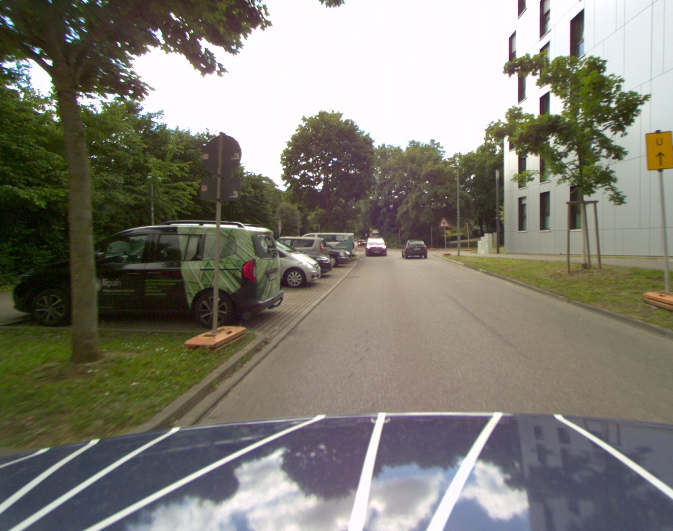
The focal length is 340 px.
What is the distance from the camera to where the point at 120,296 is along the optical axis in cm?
623

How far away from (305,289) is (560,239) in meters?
14.1

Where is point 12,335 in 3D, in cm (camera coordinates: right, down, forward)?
(-527, 112, 660)

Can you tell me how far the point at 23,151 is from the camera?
36.4ft

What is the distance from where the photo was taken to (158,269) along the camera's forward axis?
6.17 m

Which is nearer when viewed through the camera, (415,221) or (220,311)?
(220,311)

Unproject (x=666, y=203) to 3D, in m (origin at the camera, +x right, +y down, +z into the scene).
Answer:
(11.84, -2.19, 10.70)

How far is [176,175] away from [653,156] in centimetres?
1783

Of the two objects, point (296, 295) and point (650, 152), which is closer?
point (650, 152)

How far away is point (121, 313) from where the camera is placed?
6248 millimetres

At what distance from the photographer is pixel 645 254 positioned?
11.7 metres

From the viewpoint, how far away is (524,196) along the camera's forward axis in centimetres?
2064

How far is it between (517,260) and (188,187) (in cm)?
1496

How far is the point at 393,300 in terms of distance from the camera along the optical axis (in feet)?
27.7

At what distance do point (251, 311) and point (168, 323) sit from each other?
134 centimetres

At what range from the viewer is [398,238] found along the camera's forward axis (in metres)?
51.6

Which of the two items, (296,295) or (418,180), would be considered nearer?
(296,295)

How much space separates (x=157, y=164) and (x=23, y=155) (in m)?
4.71

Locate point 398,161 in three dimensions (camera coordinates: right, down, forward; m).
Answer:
(10.49, -17.27, 54.88)

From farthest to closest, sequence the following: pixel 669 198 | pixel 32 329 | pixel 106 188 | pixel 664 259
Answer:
1. pixel 106 188
2. pixel 669 198
3. pixel 664 259
4. pixel 32 329

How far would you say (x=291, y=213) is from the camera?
63061 mm

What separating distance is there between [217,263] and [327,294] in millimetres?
4899

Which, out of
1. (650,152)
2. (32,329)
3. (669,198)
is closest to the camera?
(650,152)
